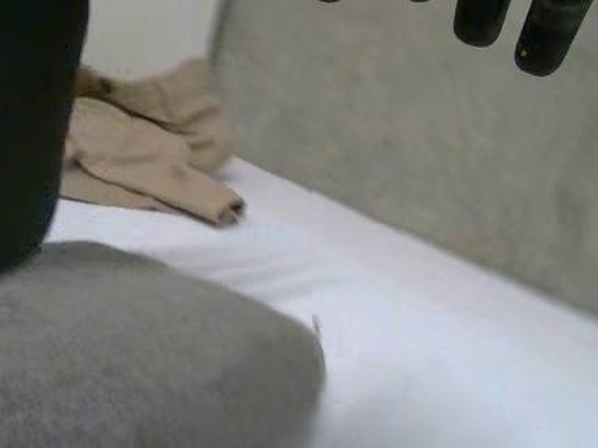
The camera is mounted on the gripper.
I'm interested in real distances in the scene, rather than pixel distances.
Prompt: Measure the spot at pixel (593,319) to the spot at pixel (223,42), straight line.
Response: 0.671 metres

Prompt: How far do you reckon the spot at pixel (318,21) is from the spot at pixel (188,227)?
Response: 0.418 metres

Prompt: Which of the spot at pixel (570,244) or the spot at pixel (352,83) is the shorter distance from the camera?
Response: The spot at pixel (570,244)

